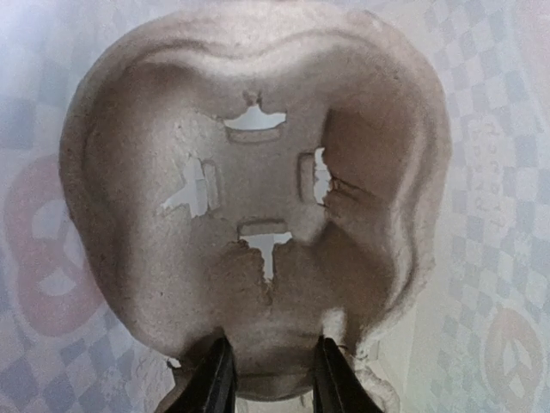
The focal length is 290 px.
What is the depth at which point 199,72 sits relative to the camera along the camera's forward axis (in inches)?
2.56

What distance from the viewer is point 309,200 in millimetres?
116

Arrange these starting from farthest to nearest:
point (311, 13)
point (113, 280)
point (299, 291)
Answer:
point (299, 291), point (113, 280), point (311, 13)

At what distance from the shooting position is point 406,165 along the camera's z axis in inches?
2.85

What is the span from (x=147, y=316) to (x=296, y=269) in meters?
0.056

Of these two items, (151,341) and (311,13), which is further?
(151,341)

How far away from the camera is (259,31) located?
5.6cm

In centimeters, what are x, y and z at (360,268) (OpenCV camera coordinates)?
(3.0, 2.3, 9.4)

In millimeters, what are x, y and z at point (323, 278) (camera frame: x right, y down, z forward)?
(18, 27, 103)

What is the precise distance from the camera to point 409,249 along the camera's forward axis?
78 millimetres

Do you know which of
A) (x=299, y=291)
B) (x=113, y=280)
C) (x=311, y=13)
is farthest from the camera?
(x=299, y=291)

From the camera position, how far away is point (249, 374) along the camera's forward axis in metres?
0.085

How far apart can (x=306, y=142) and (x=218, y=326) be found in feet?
0.242

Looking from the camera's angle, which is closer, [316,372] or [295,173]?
[316,372]

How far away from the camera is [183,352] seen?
0.267 feet

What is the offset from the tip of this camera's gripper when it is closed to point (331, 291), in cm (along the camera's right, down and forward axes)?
(2.0, -2.1, 0.3)

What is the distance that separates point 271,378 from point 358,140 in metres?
0.083

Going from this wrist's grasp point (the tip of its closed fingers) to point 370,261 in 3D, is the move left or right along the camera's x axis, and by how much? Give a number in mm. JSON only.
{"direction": "right", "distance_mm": 32}

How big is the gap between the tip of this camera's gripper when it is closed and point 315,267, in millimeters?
35

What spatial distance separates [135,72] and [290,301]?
8.3cm

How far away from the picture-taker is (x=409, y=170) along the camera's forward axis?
7.2 centimetres

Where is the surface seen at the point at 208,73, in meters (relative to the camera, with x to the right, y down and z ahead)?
(-0.015, -0.031, 0.065)

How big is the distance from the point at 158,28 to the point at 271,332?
0.087m

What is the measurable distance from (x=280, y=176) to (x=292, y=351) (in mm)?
64

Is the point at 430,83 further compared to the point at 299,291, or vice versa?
the point at 299,291

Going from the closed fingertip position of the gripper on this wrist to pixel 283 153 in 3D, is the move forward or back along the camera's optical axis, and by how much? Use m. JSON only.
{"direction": "forward", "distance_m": 0.018}

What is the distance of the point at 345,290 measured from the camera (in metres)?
0.095
